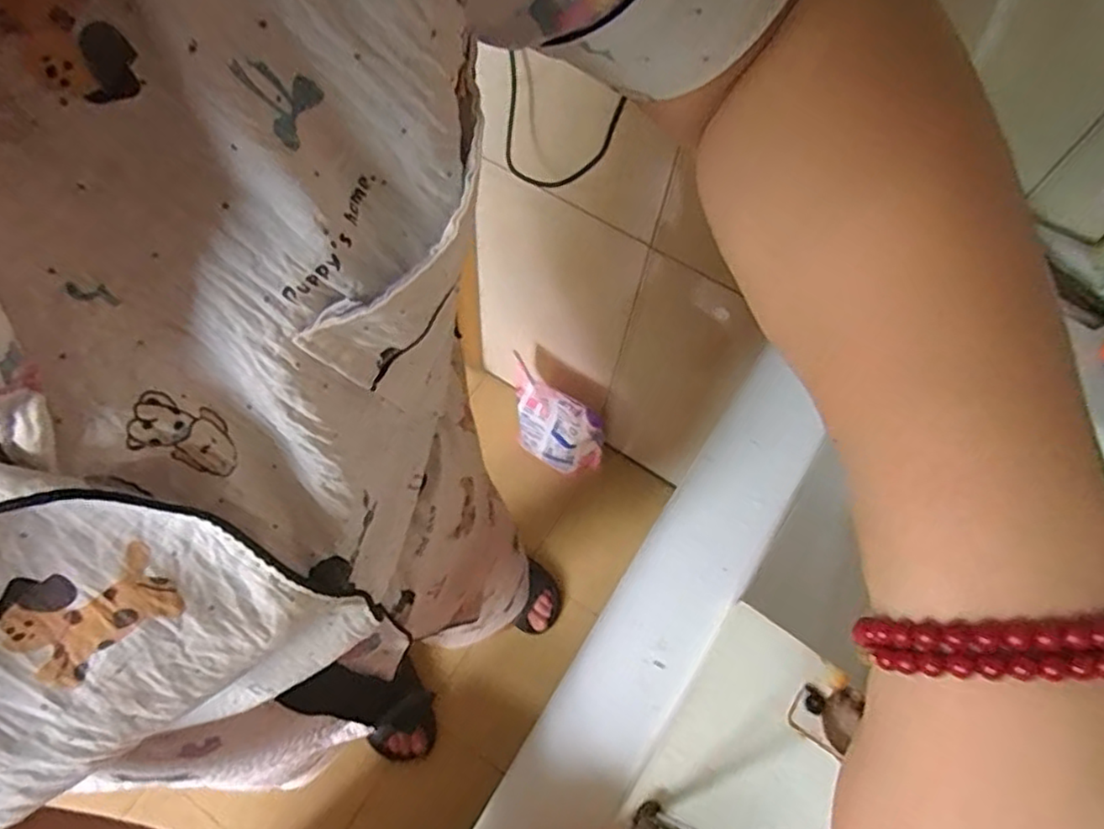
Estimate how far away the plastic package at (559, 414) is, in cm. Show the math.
Opposite edges: (514, 351), (597, 467)
Real size ≈ 26.6 cm
Apparent size = sqrt((597 - 514)^2 + (467 - 351)^2) = 143 px
Focal length ≈ 660 px
Distance = focal length * real size / apparent size = 660 * 26.6 / 143 = 122.8 cm
